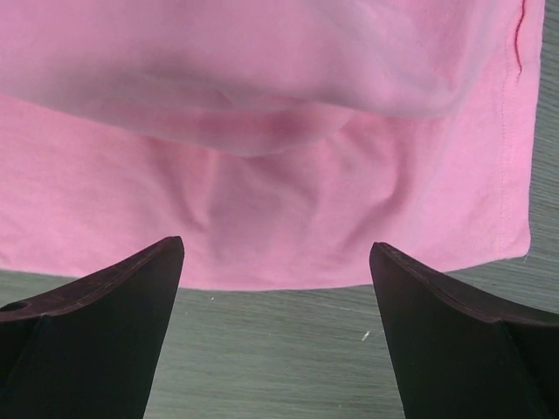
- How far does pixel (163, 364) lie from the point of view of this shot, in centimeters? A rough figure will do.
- 22 cm.
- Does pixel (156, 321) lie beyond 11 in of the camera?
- No.
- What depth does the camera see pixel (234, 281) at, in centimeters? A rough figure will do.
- 21 cm.
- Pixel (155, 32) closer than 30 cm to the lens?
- Yes.
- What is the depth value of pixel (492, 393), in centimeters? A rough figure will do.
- 7 cm.
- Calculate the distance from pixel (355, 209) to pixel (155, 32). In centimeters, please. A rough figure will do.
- 14 cm.
